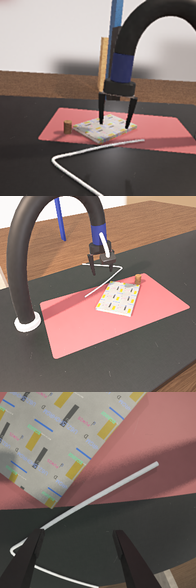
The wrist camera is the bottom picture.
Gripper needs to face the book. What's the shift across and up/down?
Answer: 3.0 cm to the left, then 8.8 cm up
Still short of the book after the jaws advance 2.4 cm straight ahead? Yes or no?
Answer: yes
